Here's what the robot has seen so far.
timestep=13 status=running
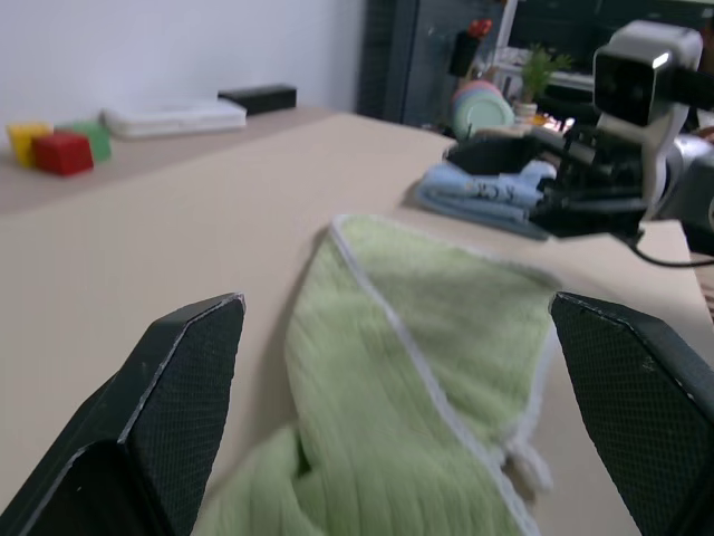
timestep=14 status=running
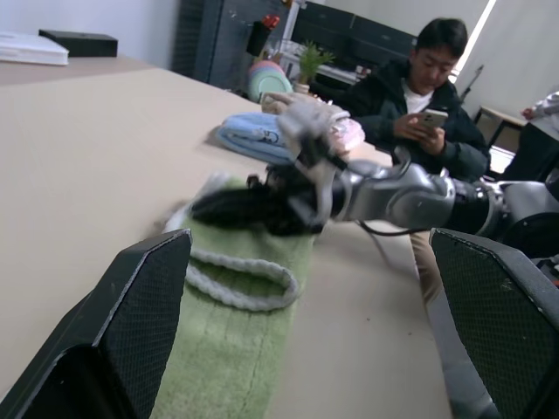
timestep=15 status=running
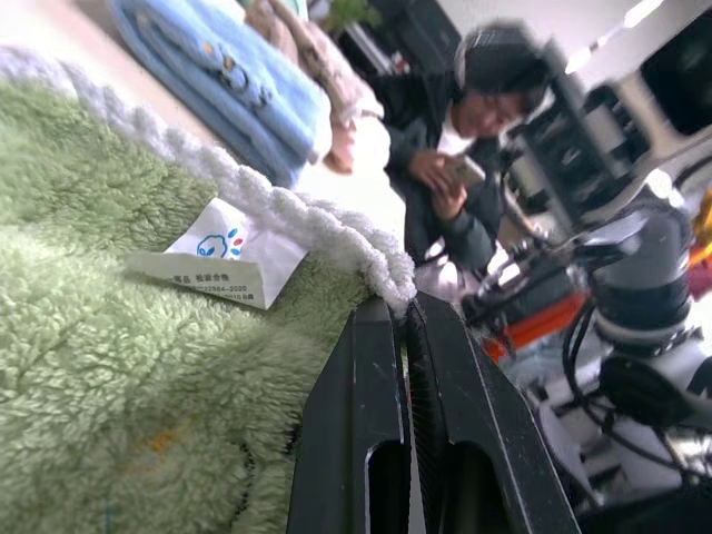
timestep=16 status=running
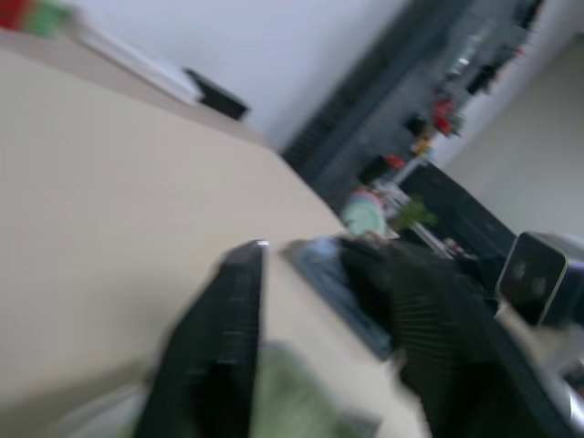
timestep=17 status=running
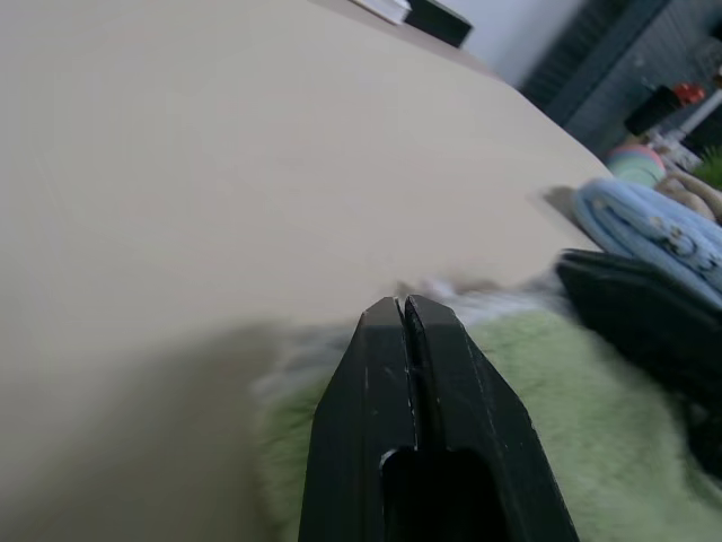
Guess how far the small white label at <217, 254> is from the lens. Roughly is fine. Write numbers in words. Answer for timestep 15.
Eleven centimetres
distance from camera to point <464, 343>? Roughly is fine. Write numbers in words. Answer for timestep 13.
Twenty-nine centimetres
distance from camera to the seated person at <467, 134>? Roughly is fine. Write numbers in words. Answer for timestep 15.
One hundred twenty centimetres
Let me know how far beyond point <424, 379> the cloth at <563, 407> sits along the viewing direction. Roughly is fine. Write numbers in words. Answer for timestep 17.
Four centimetres
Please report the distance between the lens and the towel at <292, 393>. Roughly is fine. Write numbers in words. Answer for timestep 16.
Twenty-three centimetres
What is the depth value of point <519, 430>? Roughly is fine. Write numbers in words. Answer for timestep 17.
Six centimetres
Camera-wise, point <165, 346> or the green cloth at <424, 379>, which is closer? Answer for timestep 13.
Point <165, 346>
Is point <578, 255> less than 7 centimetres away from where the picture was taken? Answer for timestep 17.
No
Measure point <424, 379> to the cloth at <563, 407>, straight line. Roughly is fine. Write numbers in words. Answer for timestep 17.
Six centimetres
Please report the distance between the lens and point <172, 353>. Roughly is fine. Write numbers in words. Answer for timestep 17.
Nine centimetres
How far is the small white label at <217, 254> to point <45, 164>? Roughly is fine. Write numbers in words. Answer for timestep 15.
Five centimetres
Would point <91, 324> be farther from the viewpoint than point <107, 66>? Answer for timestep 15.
No
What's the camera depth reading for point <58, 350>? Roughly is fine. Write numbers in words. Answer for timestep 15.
Eight centimetres
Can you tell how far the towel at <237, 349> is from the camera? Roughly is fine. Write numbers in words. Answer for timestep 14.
Twenty-one centimetres
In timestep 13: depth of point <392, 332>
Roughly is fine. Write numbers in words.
Twenty-nine centimetres
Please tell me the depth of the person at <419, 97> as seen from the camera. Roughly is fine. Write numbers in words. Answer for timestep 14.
One hundred twenty-seven centimetres
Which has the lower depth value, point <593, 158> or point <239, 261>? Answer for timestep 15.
Point <239, 261>
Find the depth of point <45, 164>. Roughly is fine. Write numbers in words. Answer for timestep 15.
Eleven centimetres
